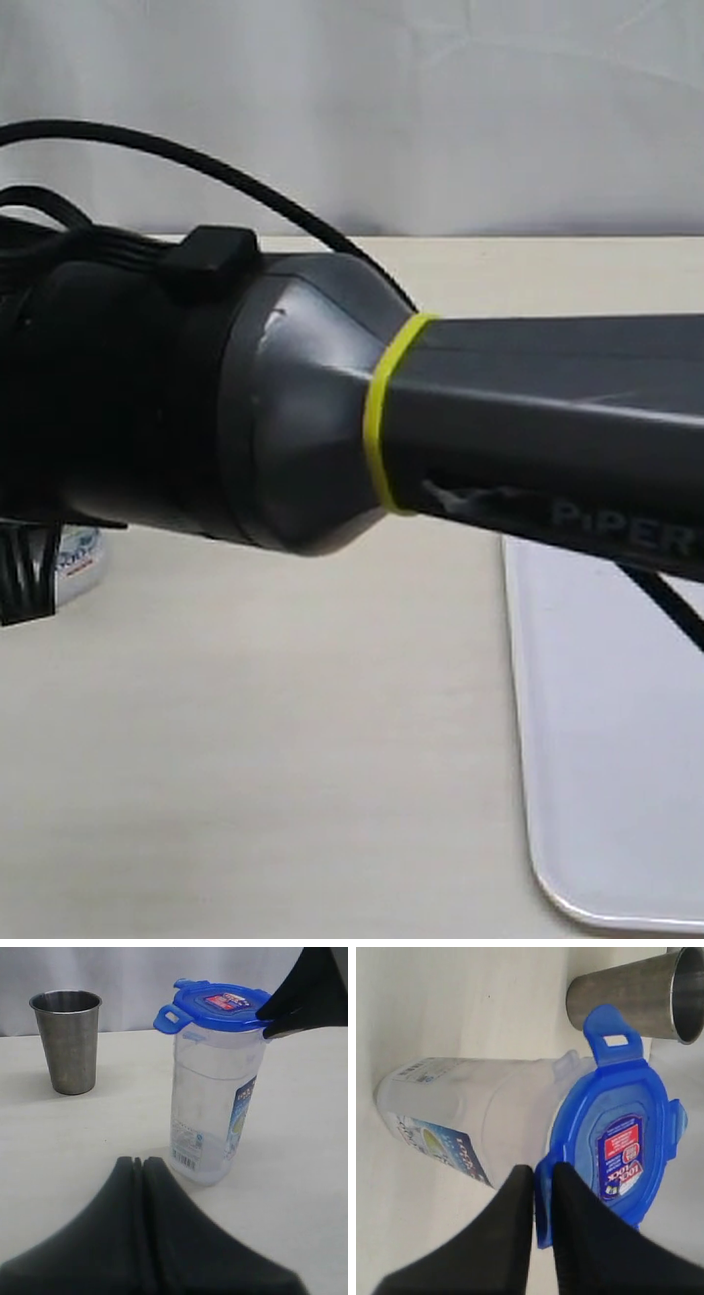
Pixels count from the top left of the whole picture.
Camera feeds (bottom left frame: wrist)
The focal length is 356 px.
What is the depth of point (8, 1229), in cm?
32.0
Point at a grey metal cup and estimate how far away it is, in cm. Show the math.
Position in the image: (67, 1041)
Edge pixels: (65, 990), (65, 1094)
Size in the image = 1094 − 990 = 104 px
Actual size ≈ 14.2 cm
Depth = focal length × actual size / size in the image = 356 × 14.2 / 104 = 48.6 cm
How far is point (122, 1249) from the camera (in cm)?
6.3
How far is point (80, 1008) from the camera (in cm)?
49.3
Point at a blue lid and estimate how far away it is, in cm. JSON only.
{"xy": [216, 1005], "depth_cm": 27.5}
